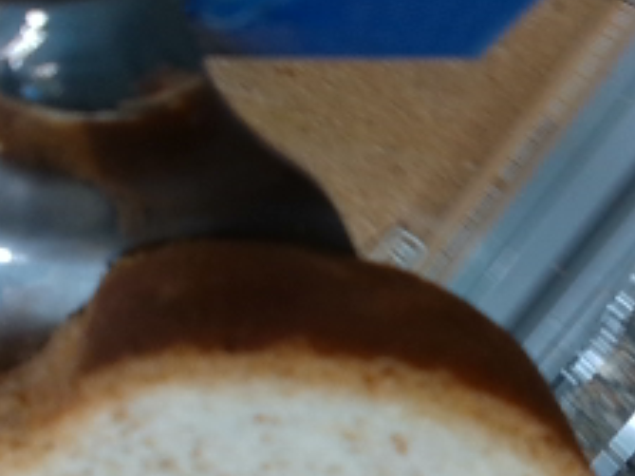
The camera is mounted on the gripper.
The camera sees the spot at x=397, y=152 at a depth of 31.7 centimetres.
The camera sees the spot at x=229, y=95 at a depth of 30.4 centimetres.
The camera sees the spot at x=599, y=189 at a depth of 25.1 centimetres.
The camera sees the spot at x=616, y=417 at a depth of 28.8 centimetres.
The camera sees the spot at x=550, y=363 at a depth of 25.6 centimetres.
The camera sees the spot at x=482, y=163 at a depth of 32.1 centimetres.
